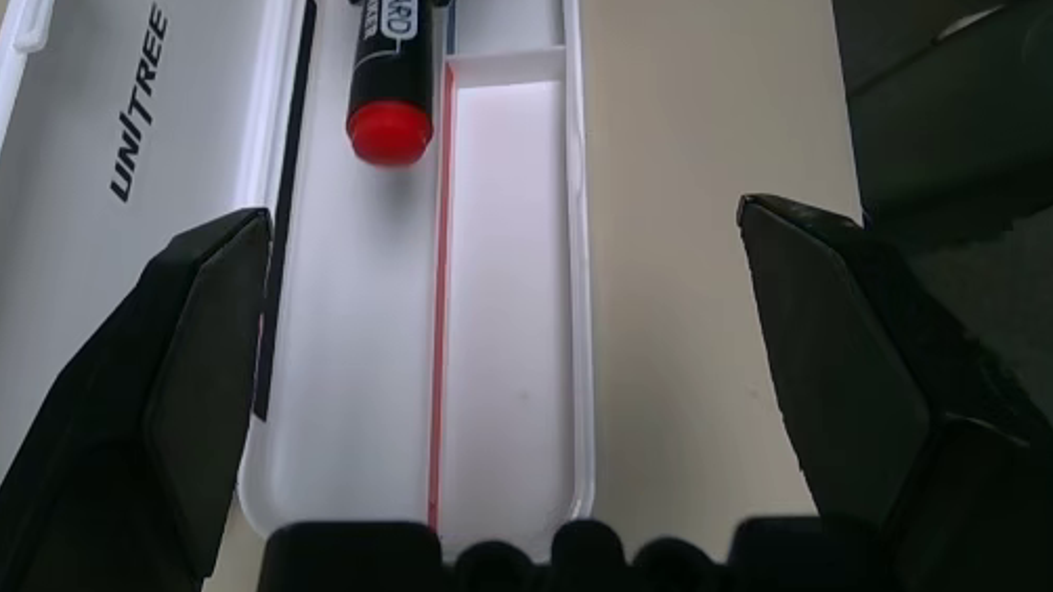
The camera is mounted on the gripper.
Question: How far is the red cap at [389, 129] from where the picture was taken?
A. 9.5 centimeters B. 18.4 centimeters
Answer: B.

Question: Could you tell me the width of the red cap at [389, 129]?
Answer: 1.8 centimeters

